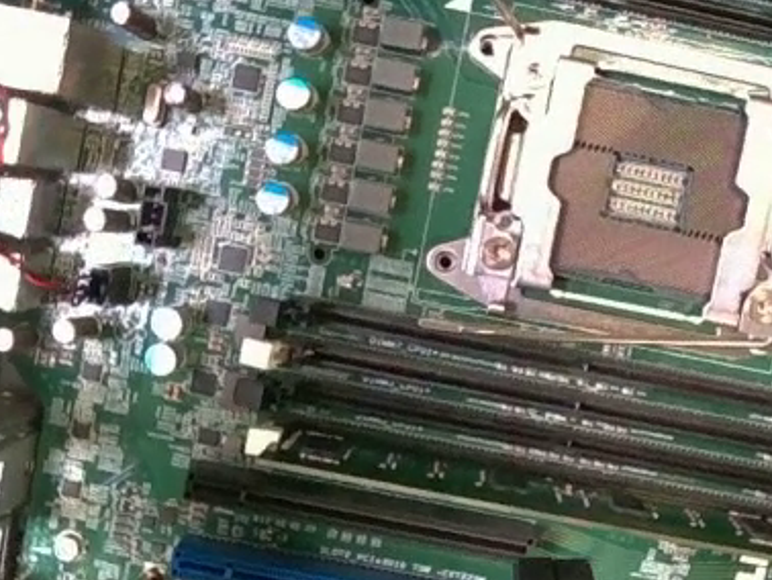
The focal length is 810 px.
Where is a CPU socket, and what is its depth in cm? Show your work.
Position in the image: (650, 172)
Edges: (614, 340), (673, 42)
Size in the image = √((673 - 614)² + (340 - 42)²) = 304 px
Actual size ≈ 7.9 cm
Depth = focal length × actual size / size in the image = 810 × 7.9 / 304 = 21.0 cm
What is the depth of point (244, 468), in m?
0.210
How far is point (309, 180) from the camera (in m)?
0.208
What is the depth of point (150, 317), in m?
0.210
